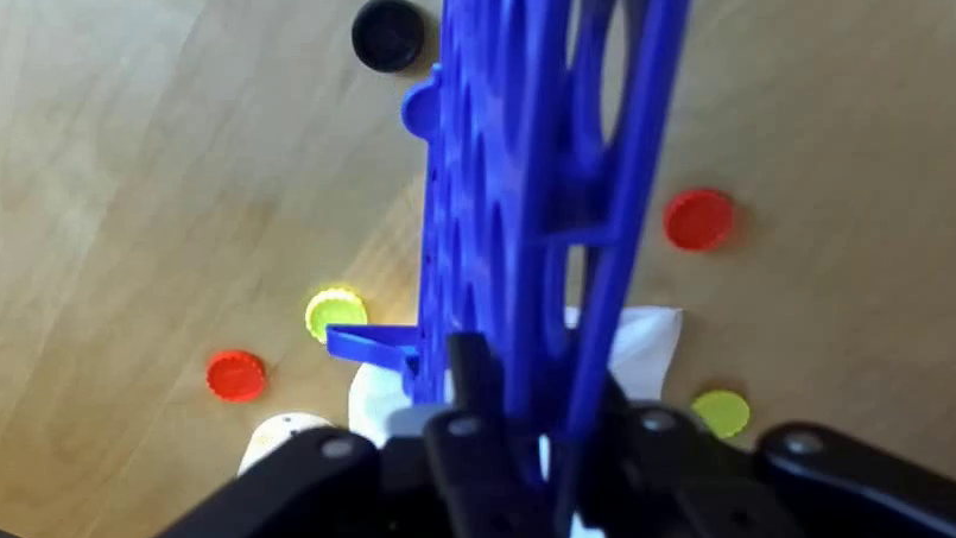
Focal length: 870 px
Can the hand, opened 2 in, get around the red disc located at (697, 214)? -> yes
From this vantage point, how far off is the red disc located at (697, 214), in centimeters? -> Its depth is about 41.2 cm.
